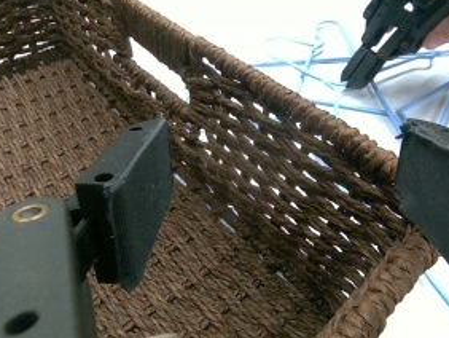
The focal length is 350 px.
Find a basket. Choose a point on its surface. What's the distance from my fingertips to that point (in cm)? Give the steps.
Where the fingertips would meet: pixel (278, 157), depth ≈ 10.8 cm
Basket: pixel (292, 255), depth ≈ 20.0 cm
Forward = object depth - fingertip depth = 20.0 - 10.8 = 9.2 cm
Right of the fingertips ≈ 1.2 cm
Down from the fingertips ≈ 5.3 cm
Total distance = √(forward² + right² + down²) = √(9.2² + 1.2² + 5.3²) = 10.7 cm
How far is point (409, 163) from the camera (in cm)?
10.2
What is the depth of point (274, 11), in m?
0.469
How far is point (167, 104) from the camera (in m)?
0.230
